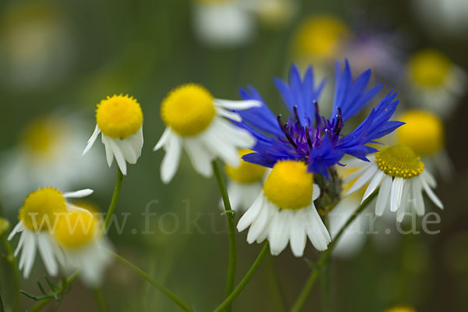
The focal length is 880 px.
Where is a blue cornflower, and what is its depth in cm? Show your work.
Position in the image: (316, 126)
Edges: (238, 125), (395, 108)
Size in pixels = √((395 − 238)² + (125 − 108)²) = 158 px
Physical size ≈ 2.8 cm
Distance = focal length × physical size / size in pixels = 880 × 2.8 / 158 = 15.6 cm
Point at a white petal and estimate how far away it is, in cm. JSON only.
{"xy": [171, 159], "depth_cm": 12.4}
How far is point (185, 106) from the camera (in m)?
0.128
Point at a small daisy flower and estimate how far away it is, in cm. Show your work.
Position in the image: (201, 129)
Edges: (154, 147), (260, 104)
Size in pixels = √((260 − 154)² + (147 − 104)²) = 114 px
Physical size ≈ 1.7 cm
Distance = focal length × physical size / size in pixels = 880 × 1.7 / 114 = 13.1 cm
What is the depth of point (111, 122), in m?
0.135
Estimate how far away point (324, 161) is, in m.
0.140
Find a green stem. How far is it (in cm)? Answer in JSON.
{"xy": [113, 200], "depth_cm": 13.2}
